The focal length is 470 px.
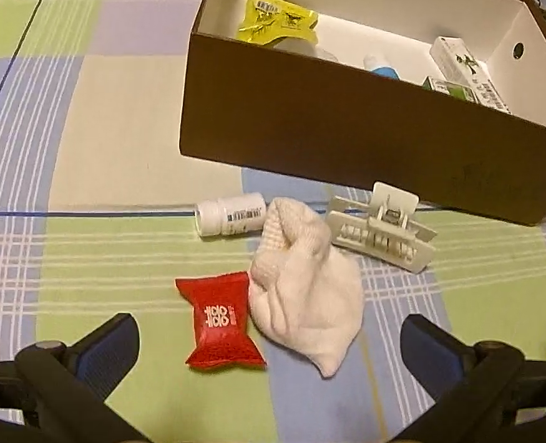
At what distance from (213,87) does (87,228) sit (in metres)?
0.13

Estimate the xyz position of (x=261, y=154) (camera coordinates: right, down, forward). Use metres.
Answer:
(-0.009, -0.051, 0.351)

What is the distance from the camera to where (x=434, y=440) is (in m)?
0.06

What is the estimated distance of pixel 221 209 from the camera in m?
0.32

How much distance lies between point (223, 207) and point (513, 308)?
0.25 m

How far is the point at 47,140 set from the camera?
338 mm

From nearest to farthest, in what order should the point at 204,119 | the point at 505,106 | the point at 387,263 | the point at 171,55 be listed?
the point at 204,119 → the point at 387,263 → the point at 171,55 → the point at 505,106

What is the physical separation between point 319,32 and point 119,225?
312mm

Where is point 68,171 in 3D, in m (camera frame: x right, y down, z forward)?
(-0.156, -0.038, 0.330)

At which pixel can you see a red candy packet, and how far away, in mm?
(222,319), 274 mm

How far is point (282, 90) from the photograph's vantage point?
0.29 meters

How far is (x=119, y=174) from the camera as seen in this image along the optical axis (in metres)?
0.34

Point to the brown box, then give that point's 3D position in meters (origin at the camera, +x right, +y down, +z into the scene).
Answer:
[370, 137], at (0.070, -0.060, 0.324)

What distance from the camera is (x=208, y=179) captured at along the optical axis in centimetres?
35.4

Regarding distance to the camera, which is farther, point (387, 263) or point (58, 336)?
point (387, 263)

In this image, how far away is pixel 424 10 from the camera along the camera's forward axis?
0.48m

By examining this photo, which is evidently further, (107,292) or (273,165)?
(273,165)

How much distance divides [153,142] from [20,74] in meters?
0.15

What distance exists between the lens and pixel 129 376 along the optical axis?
26.6 centimetres
